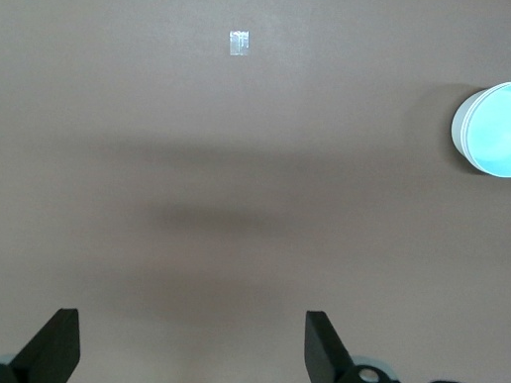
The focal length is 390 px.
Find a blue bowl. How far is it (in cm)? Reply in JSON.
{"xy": [501, 129], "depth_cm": 50.4}
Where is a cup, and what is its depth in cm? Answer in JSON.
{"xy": [459, 133], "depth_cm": 49.6}
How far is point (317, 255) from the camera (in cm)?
56.2
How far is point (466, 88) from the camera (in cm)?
50.5
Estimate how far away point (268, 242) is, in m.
0.560
